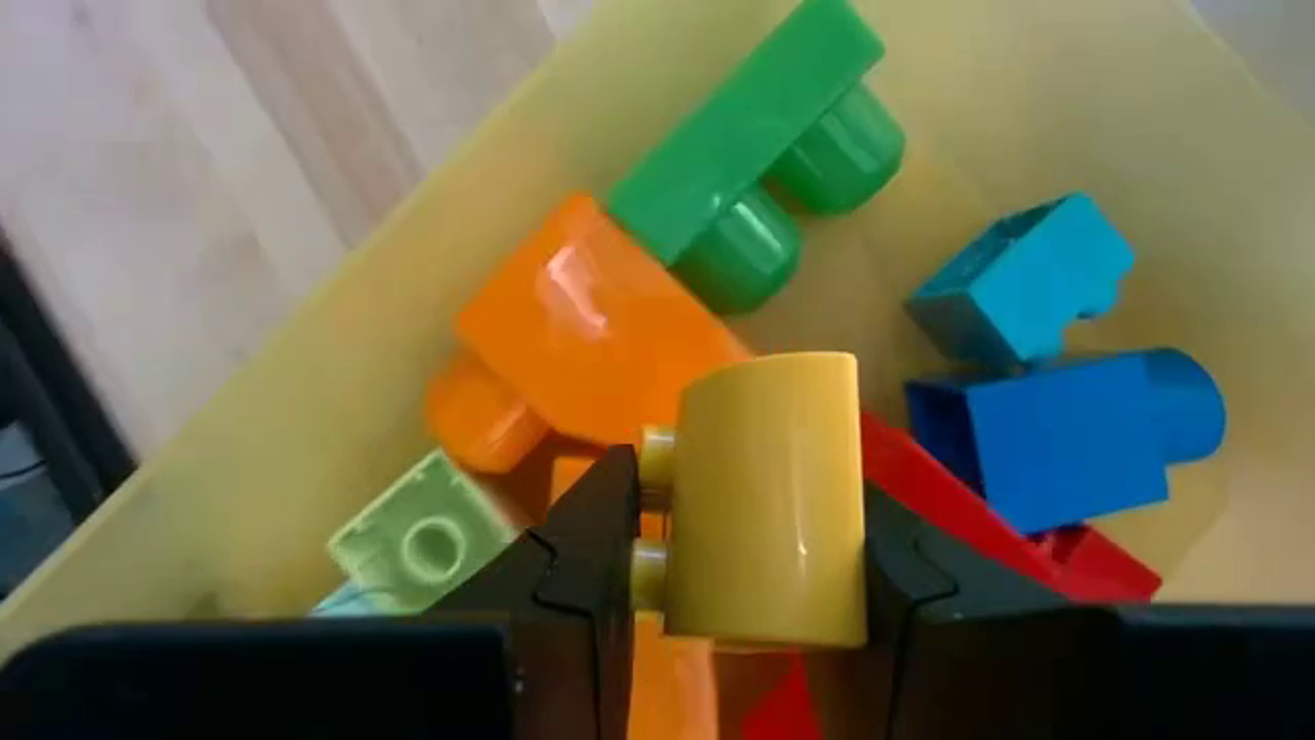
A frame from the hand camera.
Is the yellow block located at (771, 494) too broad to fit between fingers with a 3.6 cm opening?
No
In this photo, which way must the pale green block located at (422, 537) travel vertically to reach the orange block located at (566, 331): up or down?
up
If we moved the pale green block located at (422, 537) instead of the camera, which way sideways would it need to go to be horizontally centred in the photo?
right
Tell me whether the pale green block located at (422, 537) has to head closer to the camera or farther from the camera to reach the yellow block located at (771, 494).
closer
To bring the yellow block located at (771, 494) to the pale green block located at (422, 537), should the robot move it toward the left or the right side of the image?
left
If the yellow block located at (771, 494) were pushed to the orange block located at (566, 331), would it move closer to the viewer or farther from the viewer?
farther
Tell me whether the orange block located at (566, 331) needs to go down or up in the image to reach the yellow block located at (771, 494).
down
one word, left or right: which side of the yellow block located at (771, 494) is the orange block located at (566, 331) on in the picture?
left
